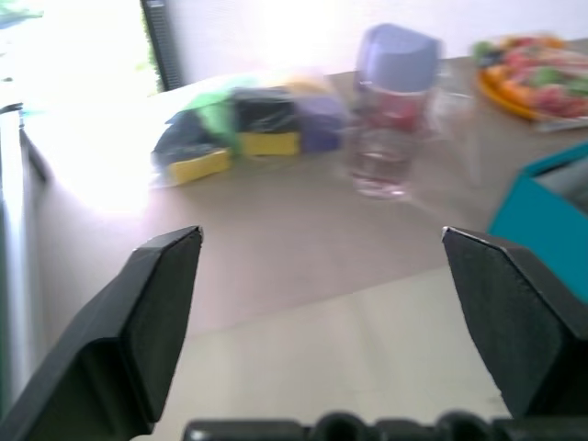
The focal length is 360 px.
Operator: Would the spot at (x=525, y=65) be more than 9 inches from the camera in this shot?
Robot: yep
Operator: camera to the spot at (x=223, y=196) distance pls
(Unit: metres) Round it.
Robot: 0.37 metres
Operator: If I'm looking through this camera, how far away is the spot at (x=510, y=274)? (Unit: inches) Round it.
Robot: 3 inches
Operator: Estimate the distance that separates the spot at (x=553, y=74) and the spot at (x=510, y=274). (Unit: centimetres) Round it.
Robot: 50 centimetres
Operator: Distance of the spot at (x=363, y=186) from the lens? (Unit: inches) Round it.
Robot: 15 inches
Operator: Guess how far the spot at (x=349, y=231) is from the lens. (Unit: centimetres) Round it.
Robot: 34 centimetres
